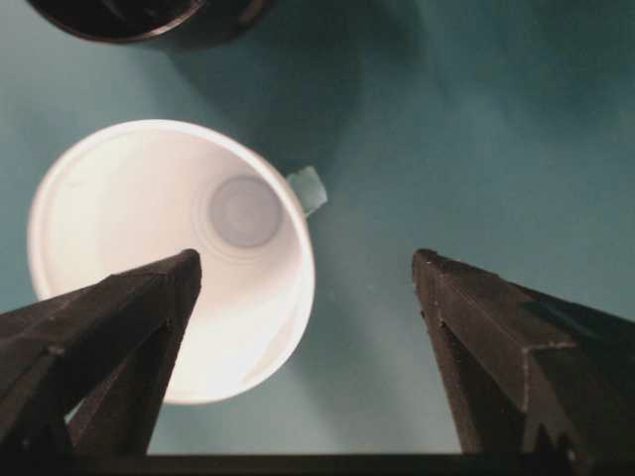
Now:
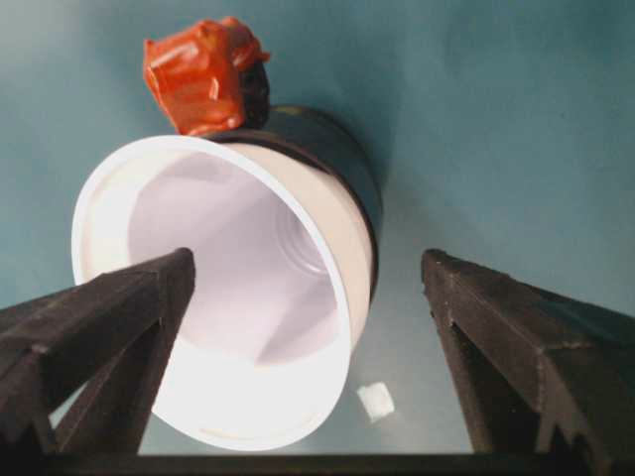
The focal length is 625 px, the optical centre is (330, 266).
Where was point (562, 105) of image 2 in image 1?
out of view
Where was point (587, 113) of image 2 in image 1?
out of view
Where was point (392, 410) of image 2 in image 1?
[326, 199]
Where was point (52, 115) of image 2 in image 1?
out of view
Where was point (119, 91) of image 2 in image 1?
out of view
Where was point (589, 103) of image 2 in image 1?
out of view
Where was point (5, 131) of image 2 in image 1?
out of view
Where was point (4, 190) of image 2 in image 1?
out of view
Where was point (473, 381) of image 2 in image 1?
on the gripper
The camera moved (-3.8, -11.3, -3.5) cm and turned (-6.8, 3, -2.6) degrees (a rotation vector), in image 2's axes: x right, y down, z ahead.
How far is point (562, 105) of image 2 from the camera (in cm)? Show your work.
Match in image 1: out of view, so can't triangulate
Depth ≈ 21.0 cm
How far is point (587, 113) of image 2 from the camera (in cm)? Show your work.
Match in image 1: out of view, so can't triangulate
Depth ≈ 21.0 cm
